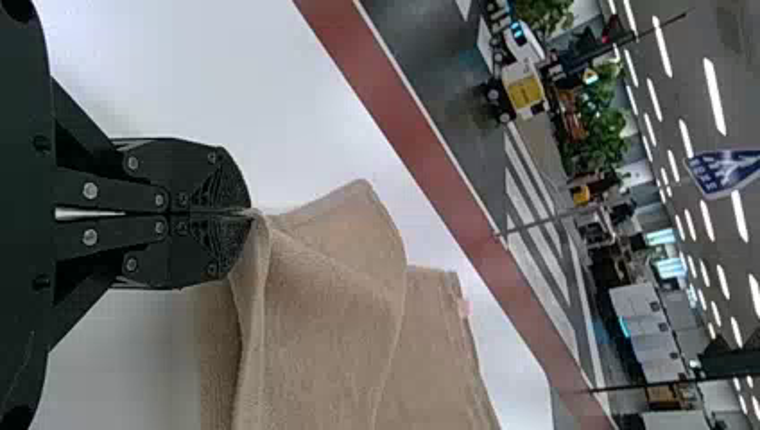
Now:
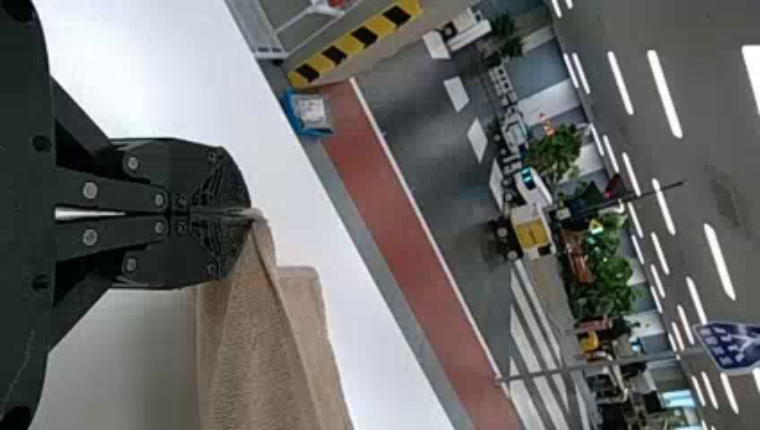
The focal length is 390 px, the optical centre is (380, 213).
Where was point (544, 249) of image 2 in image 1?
[536, 107]
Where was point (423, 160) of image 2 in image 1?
[404, 21]
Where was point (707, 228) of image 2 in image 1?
[705, 62]
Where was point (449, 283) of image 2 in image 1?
[443, 150]
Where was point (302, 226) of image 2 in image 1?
[265, 26]
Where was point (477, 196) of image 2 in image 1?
[465, 59]
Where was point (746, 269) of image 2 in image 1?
[741, 101]
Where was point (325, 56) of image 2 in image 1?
out of view
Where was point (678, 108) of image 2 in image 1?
out of view
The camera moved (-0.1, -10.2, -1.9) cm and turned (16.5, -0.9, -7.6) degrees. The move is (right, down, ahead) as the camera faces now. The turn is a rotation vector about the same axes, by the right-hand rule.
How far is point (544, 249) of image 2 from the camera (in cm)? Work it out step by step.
Same point in image 1: (536, 107)
Lens distortion: small
Without the rotation = (536, 107) rotated by (-16.5, 0.9, 7.6) degrees = (544, 242)
Shift in y = 242 - 249 = -7 px, too small to triangulate
Depth by eye ≈ 531.9 cm
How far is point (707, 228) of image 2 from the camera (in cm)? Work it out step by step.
Same point in image 1: (705, 62)
Lens distortion: small
Without the rotation = (705, 62) rotated by (-16.5, 0.9, 7.6) degrees = (708, 222)
Shift in y = 222 - 228 = -6 px, too small to triangulate
Depth by eye ≈ 571.1 cm
